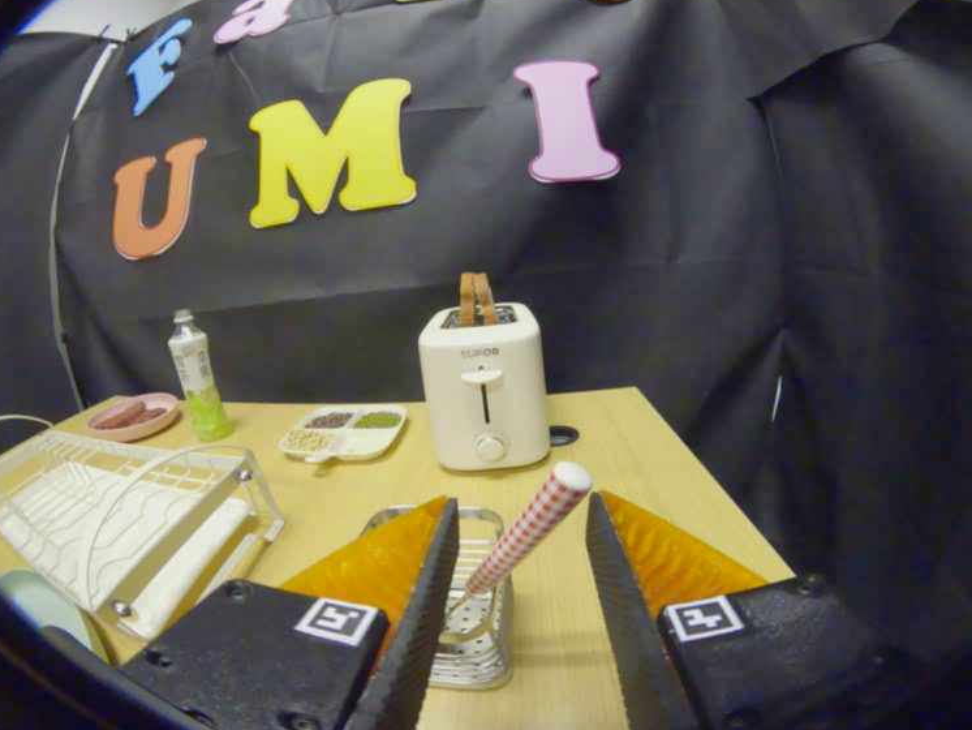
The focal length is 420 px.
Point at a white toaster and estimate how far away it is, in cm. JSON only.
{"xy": [481, 360], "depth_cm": 38.4}
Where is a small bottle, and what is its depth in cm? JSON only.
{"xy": [185, 343], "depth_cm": 44.8}
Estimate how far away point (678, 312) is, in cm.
75.3
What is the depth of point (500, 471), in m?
0.420
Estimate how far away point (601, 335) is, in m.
0.754
